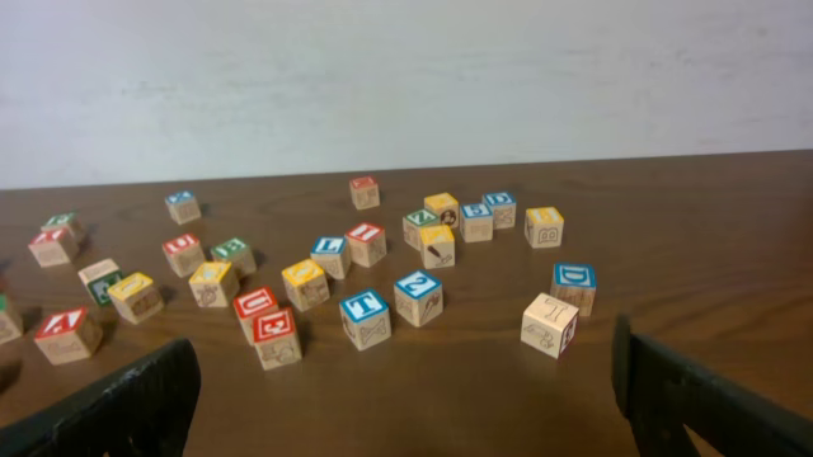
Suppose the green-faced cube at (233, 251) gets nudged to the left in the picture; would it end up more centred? no
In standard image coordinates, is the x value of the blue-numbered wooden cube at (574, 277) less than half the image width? no
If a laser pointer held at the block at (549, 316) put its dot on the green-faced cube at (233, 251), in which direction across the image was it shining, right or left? left
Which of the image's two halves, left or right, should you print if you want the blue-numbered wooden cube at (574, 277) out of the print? left
